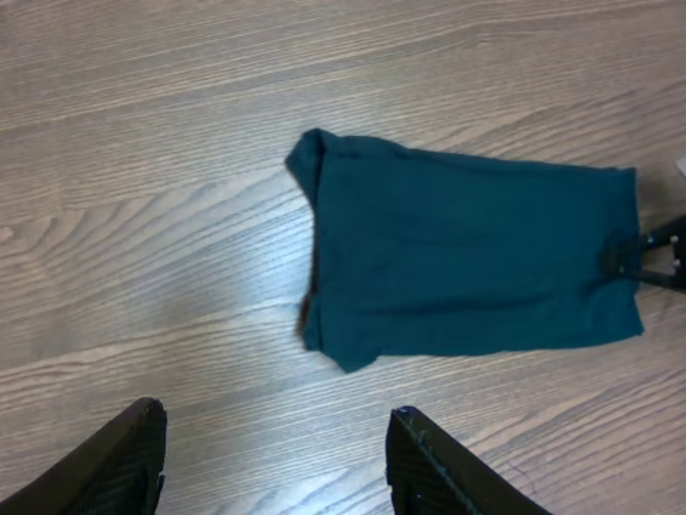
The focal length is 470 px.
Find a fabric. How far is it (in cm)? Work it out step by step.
Location: (460, 236)
Edges: (458, 154), (479, 354)
Apparent size = sqrt((479 - 458)**2 + (354 - 154)**2) = 201 px
Real size ~ 19.4 cm
Depth = focal length * real size / apparent size = 470 * 19.4 / 201 = 45.4 cm
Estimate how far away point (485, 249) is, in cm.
45.0
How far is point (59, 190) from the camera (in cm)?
42.1
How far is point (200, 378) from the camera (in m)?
0.42
